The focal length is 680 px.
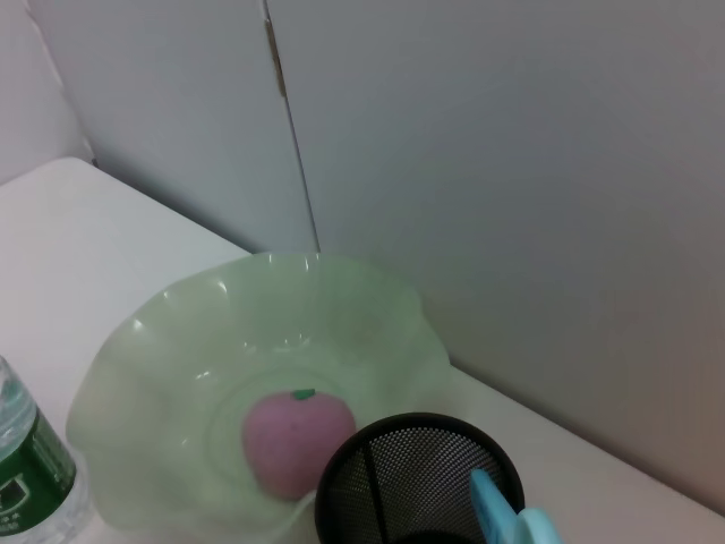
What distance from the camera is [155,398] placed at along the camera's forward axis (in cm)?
43.7

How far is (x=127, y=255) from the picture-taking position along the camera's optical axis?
59.8 cm

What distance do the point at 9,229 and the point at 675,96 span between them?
1.986ft

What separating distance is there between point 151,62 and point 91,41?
103mm

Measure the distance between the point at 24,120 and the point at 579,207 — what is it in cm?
61.5

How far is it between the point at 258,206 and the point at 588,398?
0.286 meters

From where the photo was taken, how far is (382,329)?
1.464ft

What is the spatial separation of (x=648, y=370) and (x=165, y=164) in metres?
0.462

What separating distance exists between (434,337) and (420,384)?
0.030 meters

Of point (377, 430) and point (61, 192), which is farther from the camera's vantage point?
point (61, 192)

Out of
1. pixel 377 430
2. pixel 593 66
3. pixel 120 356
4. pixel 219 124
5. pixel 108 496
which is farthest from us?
pixel 219 124

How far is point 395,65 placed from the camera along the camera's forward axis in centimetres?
33.8

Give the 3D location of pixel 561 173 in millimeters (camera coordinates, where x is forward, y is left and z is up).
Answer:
(304, -85, 44)

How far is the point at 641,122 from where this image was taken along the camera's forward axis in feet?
0.864

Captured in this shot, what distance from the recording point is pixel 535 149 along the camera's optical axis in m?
0.306

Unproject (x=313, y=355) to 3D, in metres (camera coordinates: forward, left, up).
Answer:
(0.475, 0.039, -0.057)

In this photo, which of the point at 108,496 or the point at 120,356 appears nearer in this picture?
the point at 108,496

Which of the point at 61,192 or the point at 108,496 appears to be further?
the point at 61,192

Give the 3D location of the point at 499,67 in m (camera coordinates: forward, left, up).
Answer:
(0.295, -0.055, 0.088)

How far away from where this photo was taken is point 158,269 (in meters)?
0.579

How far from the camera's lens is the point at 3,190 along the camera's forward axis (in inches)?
27.97

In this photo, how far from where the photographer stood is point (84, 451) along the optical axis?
14.76 inches

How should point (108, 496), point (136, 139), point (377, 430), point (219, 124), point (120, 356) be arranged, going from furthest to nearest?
point (136, 139) > point (219, 124) > point (120, 356) > point (108, 496) > point (377, 430)
